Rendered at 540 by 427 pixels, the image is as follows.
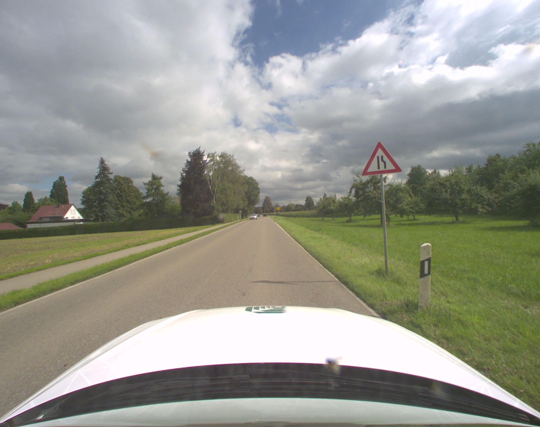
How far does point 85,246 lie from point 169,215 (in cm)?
4663

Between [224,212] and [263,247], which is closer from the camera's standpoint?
[263,247]

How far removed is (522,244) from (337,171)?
36.6 ft

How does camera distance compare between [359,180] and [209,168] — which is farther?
[209,168]

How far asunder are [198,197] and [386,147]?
60381mm

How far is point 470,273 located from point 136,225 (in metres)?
71.1

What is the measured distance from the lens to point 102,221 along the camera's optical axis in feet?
243

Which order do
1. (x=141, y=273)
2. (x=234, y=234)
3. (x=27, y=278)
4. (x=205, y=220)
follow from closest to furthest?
(x=141, y=273)
(x=27, y=278)
(x=234, y=234)
(x=205, y=220)

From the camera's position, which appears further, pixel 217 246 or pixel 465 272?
pixel 217 246

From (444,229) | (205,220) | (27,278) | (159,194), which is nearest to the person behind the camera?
(27,278)

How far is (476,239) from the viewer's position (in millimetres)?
13393

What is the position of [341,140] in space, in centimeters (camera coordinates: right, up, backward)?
(159, 163, -564)

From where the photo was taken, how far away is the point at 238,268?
22.2 feet

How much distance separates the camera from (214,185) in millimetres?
70987

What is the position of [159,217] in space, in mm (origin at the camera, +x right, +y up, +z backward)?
(-31304, -1166, -68449)

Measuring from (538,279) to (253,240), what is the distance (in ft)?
35.3

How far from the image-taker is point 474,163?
60270mm

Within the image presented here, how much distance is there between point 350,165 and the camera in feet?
19.1

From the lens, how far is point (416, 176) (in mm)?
78390

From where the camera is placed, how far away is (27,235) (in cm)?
6818

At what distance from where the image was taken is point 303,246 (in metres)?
11.0

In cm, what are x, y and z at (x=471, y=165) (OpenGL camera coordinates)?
(4734, 1114, -6022)

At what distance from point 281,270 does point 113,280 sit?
425cm
